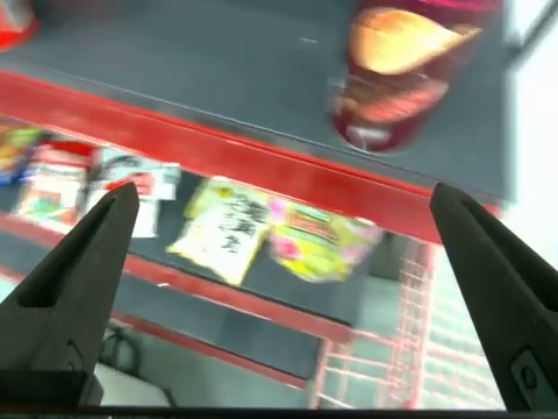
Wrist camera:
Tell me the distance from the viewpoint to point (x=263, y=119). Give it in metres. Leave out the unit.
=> 0.268
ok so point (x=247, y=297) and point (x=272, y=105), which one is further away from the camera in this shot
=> point (x=247, y=297)
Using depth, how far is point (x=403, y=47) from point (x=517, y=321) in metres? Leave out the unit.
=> 0.149
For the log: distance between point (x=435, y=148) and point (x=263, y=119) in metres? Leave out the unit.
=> 0.119
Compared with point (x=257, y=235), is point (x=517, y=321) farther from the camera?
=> No.
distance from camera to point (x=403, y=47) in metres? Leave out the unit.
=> 0.191
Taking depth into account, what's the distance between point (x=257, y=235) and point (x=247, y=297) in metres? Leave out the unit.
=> 0.107
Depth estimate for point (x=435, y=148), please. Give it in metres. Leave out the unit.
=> 0.266
